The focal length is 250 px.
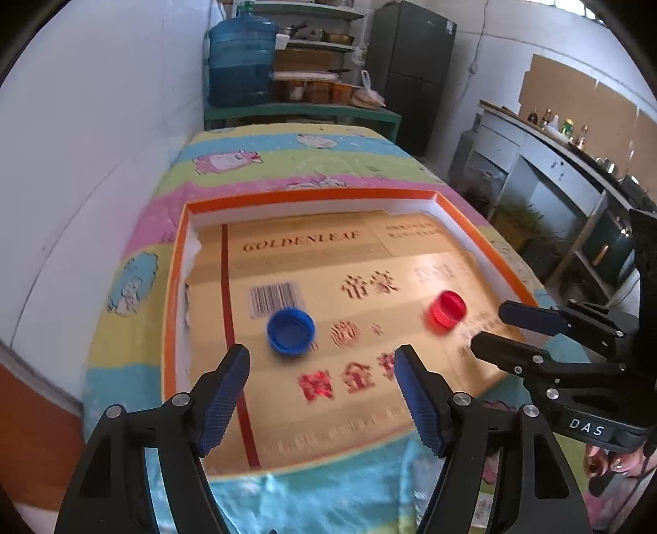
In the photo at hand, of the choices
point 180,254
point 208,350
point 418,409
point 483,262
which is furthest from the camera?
point 483,262

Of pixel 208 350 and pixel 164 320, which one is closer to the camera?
pixel 164 320

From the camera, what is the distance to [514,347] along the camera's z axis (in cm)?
11.4

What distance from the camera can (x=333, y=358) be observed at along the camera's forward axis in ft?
0.531

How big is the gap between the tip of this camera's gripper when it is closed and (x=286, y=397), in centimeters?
4.3

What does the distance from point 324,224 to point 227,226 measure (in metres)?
0.100

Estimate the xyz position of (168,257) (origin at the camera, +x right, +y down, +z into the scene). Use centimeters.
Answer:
(-14.6, -2.3, 20.5)

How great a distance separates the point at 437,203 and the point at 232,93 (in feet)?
2.888

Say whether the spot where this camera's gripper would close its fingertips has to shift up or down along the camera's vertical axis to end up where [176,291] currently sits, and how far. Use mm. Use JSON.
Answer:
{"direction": "up", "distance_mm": 28}

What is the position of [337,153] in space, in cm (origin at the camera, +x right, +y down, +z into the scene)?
(2.5, -24.2, 43.7)

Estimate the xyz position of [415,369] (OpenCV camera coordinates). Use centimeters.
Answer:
(3.7, 3.6, 9.4)

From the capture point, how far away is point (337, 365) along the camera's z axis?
0.522 ft

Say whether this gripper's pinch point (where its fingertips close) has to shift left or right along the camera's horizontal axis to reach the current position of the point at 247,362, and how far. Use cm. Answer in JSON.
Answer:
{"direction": "left", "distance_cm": 3.7}

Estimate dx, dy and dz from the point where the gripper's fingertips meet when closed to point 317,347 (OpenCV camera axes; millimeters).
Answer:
(-4, 9, 35)

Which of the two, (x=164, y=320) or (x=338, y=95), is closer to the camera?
(x=164, y=320)

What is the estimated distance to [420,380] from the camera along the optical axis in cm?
8.7

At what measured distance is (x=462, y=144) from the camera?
4.580ft

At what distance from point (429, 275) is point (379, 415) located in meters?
0.138

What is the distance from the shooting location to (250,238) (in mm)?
233

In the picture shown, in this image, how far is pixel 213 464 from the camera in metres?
0.104

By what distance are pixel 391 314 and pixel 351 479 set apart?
122 mm

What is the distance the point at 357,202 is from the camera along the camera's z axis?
277mm

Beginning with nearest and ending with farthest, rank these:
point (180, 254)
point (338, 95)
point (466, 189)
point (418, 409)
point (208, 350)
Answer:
point (418, 409) < point (208, 350) < point (180, 254) < point (338, 95) < point (466, 189)

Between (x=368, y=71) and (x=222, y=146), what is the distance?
1943 millimetres

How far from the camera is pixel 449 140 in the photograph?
1834mm

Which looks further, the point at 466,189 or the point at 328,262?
the point at 466,189

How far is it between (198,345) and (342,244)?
0.508ft
